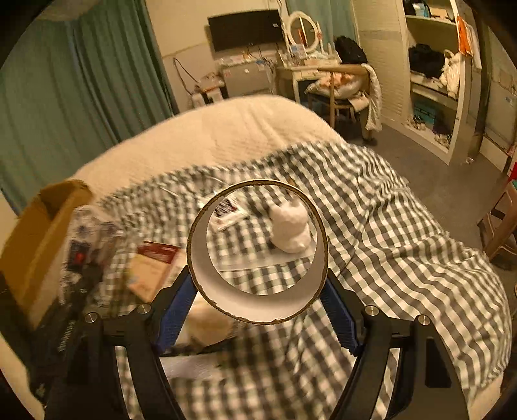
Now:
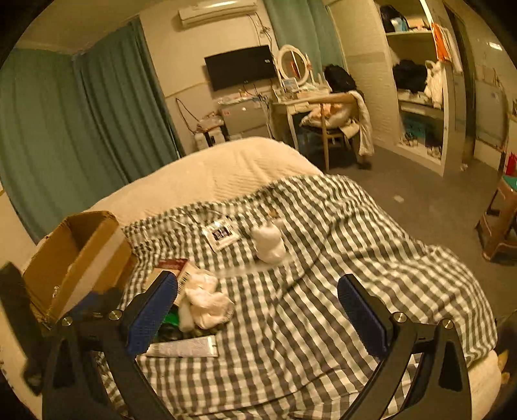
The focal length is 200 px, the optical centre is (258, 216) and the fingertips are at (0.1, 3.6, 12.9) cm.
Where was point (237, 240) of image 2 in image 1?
[245, 218]
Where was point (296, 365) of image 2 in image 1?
[327, 394]
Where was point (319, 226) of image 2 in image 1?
[353, 209]
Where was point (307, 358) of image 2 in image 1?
[341, 385]
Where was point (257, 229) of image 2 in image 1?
[277, 208]
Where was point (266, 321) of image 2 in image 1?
[289, 338]
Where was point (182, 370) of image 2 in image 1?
[178, 395]
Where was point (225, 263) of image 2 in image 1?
[229, 249]
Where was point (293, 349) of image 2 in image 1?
[326, 376]
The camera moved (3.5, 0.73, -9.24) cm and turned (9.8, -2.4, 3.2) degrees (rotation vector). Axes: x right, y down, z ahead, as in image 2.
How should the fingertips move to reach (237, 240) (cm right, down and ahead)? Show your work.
In image 1: (245, 218)
Lens distortion: small
Without the rotation = (245, 218) rotated by (-9.8, 2.4, -3.2) degrees = (254, 253)
Shift in x = 254 - 237 = 17 px
Pixels from centre = 254 - 258 = -4 px
Depth = (focal length * move right - pixels from centre * move ahead) / shift = (200 * 3.5 - (-4) * (-9.24)) / 17 = (700 - 36.96) / 17 = 663.04 / 17 = 39.0 cm
Right of the camera = (x - centre x) * depth / focal length = (237 - 258) * 39.0 / 200 = -4.1 cm
Down from the camera = (y - centre y) * depth / focal length = (240 - 216) * 39.0 / 200 = 4.7 cm
From the fingertips = (right, down, depth) - fingertips = (-4.1, 4.7, 39.0) - (0.1, 3.6, 12.9) = (-4.2, 1.1, 26.1) cm
If I closed now, would that point be between the fingertips? no
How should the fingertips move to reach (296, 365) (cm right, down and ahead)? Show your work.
In image 1: (327, 394)
Lens distortion: too large to triangulate
Depth ≈ 18.2 cm
Right of the camera ≈ 4.4 cm
Down from the camera ≈ 17.4 cm
From the fingertips = (right, down, depth) - fingertips = (4.4, 17.4, 18.2) - (0.1, 3.6, 12.9) = (4.3, 13.8, 5.3) cm
If I closed now, would that point be between the fingertips? no
